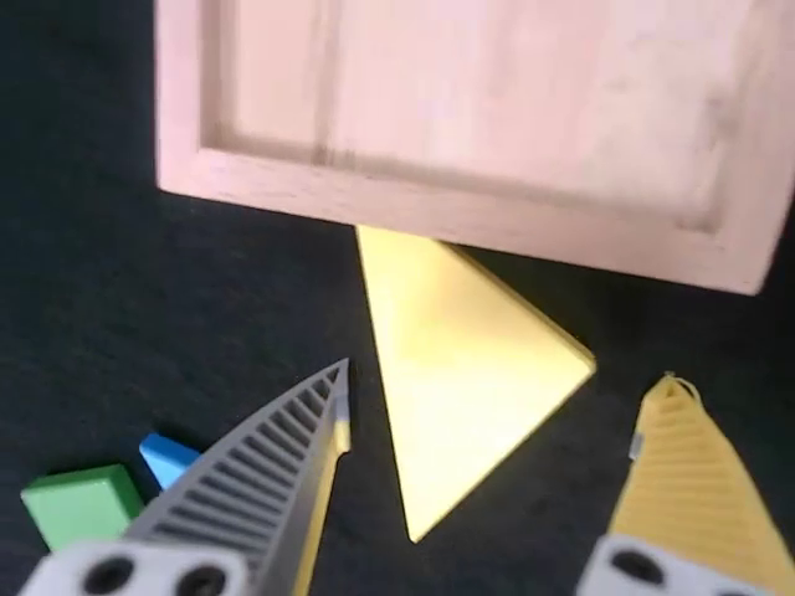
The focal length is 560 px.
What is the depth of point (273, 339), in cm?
15.0
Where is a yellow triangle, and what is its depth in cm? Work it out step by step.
Pixel: (458, 359)
Opposite edges: (382, 384), (585, 349)
Size in the image = sqrt((585 - 382)**2 + (384 - 349)**2) = 206 px
Actual size ~ 4.9 cm
Distance = focal length * actual size / size in the image = 560 * 4.9 / 206 = 13.3 cm
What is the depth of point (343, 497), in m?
0.161
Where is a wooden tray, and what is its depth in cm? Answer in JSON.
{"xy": [434, 206], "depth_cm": 12.4}
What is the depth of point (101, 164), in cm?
14.4
